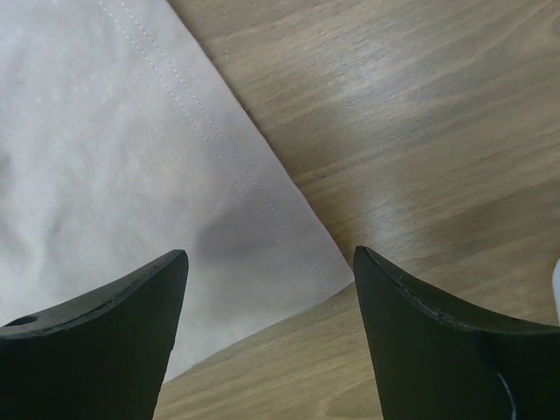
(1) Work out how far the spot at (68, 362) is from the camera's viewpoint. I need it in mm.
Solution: 67 millimeters
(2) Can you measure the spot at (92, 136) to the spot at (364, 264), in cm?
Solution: 13.0 centimeters
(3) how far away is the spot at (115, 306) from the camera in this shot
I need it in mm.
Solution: 86 millimeters
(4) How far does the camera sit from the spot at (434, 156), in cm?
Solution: 15.0 centimeters
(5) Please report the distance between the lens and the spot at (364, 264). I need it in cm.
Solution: 13.3 centimeters
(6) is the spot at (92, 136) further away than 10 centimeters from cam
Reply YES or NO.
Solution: YES
